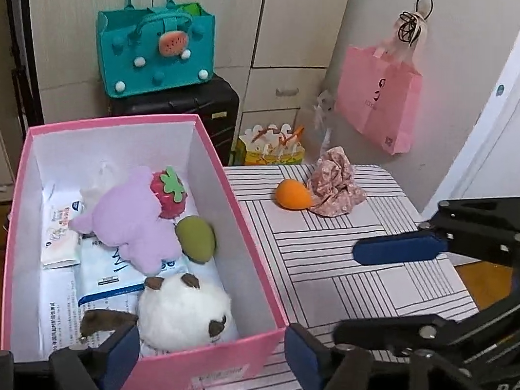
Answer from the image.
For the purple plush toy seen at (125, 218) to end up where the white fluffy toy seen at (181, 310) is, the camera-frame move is 6.2 cm right, 8.1 cm down and 6.3 cm back.
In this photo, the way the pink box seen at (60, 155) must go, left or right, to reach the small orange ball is right.
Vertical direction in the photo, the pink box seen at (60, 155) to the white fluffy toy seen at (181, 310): down.
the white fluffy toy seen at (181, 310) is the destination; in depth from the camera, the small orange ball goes closer
